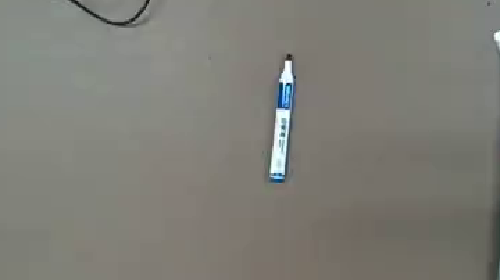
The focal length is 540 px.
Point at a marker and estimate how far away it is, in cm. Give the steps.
Position in the image: (286, 81)
Edge pixels: (276, 182), (289, 54)
Span in the image = sqrt((289 - 276)^2 + (182 - 54)^2) = 129 px
Actual span ≈ 13.8 cm
Depth = focal length * actual span / span in the image = 540 * 13.8 / 129 = 57.8 cm
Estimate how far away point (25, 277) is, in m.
0.620
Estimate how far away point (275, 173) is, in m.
0.582
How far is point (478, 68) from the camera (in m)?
0.568
